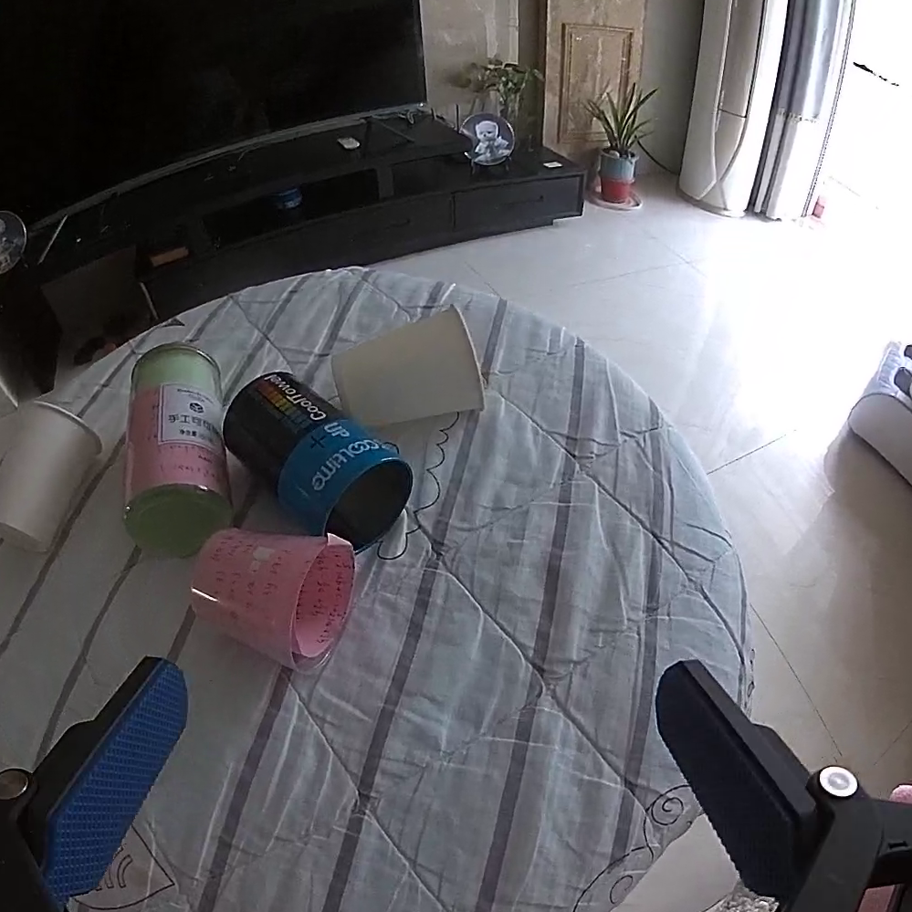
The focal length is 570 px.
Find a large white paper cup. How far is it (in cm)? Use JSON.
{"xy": [29, 496], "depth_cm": 30.9}
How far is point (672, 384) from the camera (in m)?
1.390
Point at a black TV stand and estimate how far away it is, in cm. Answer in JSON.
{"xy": [283, 207], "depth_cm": 158.6}
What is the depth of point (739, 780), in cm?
7.1
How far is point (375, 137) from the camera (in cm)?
156.2
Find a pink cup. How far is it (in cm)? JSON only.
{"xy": [278, 595], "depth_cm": 25.1}
